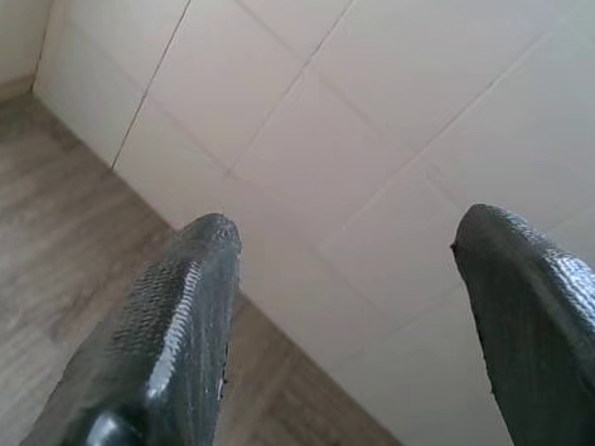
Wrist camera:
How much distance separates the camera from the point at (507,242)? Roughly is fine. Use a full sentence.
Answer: The distance between the camera and the point at (507,242) comes out to 8 centimetres.
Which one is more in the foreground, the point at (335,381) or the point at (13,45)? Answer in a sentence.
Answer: Of the point at (13,45) and the point at (335,381), the one nearer the lens is the point at (13,45).
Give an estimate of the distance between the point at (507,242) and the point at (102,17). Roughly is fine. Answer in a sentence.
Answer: The point at (102,17) lies at a distance from the point at (507,242) of about 88 centimetres.
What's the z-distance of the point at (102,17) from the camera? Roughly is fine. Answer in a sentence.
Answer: Along the camera's viewing axis, the point at (102,17) is 81 centimetres out.
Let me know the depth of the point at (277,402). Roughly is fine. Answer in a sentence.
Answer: The point at (277,402) appears at a camera distance of 90 centimetres.
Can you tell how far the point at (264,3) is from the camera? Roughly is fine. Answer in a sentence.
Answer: From where the picture was taken, the point at (264,3) is about 67 centimetres away.
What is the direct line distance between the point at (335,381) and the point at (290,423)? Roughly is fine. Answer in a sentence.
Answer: The vector from the point at (335,381) to the point at (290,423) has a length of 14 centimetres.
